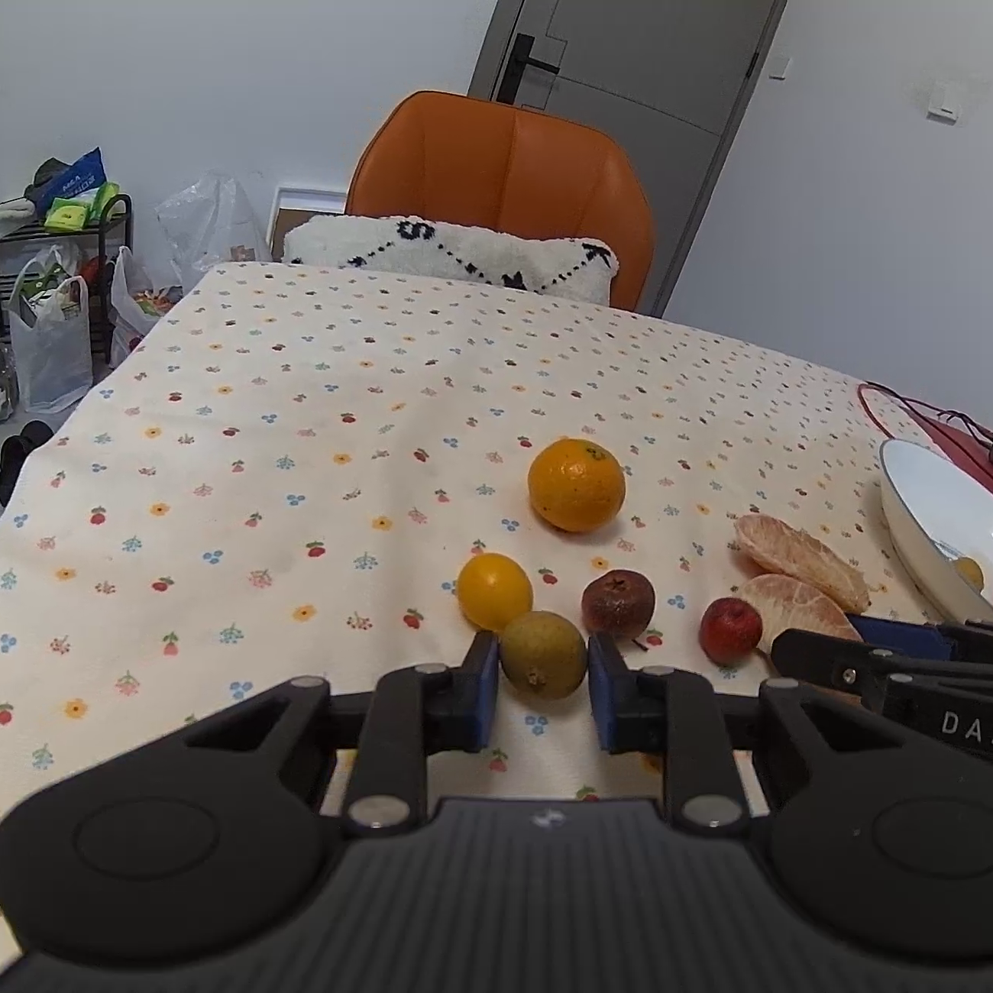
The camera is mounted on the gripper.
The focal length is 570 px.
true width of the large orange = 4.0 cm
foreground pick, the small greenish-brown fruit vs the table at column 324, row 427 = the small greenish-brown fruit
depth of the large orange = 22.1 cm
